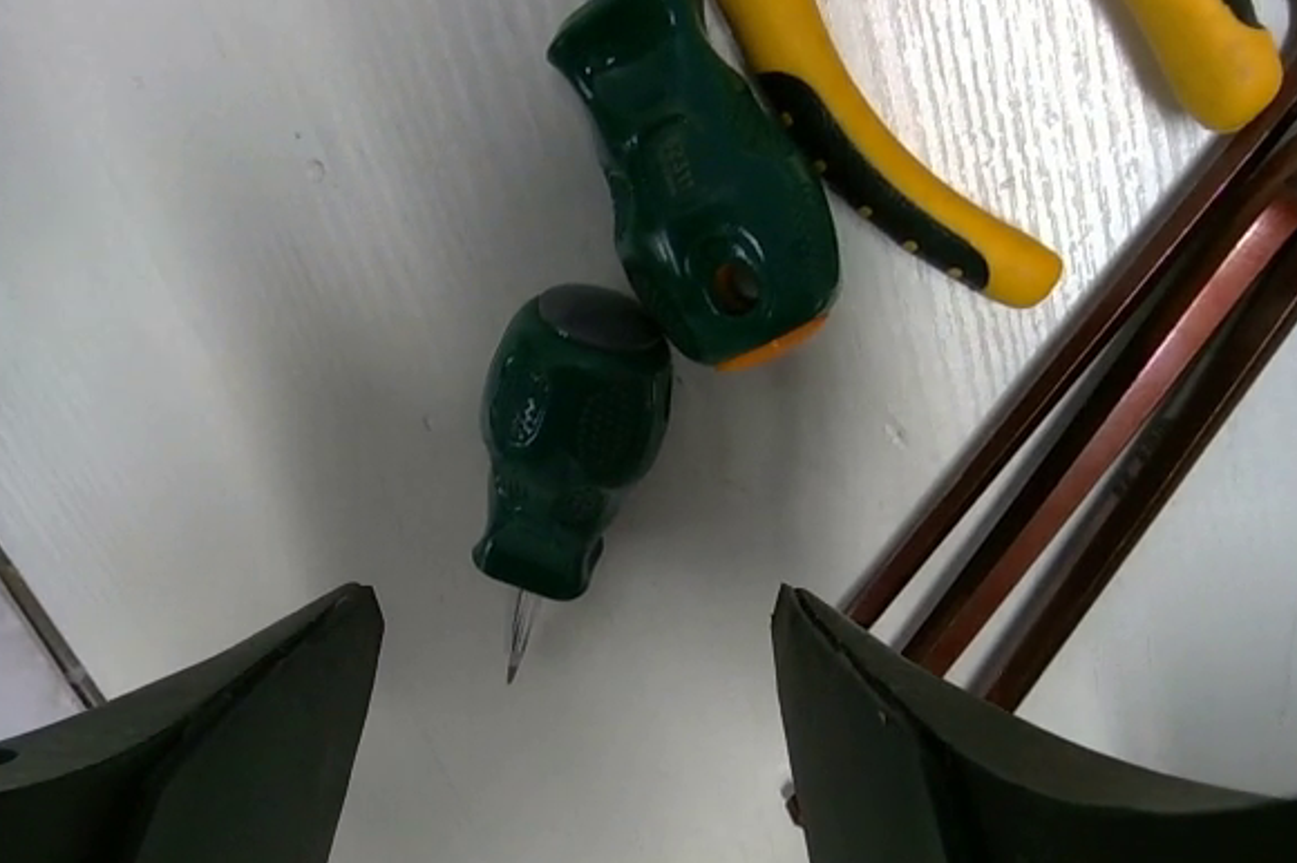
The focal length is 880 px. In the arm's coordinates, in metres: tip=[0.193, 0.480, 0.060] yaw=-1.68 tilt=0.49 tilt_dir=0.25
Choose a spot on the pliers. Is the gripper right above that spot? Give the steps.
Pliers: pixel (1219, 59)
Spot straight below the gripper: (601, 546)
Error right in the image ≈ 0.089 m
Error up in the image ≈ 0.084 m
Image right, in the arm's axes = (cos(yaw), sin(yaw)) = (cos(-1.68), sin(-1.68)) = (-0.109, -0.994)
Image up, in the arm's axes = (-sin(yaw), cos(yaw)) = (0.994, -0.109)
Move = error right * image right + error up * image up = 0.089 * (-0.109, -0.994) + 0.084 * (0.994, -0.109) = (0.074, -0.098) m
Goal = tip + move = (0.193, 0.480) + (0.074, -0.098) = (0.267, 0.382) m
Length of the move = sqrt(0.074^2 + (-0.098)^2) = 0.123 m
Lined up (within 0.02 m)? 0.123 >= 0.02, so no
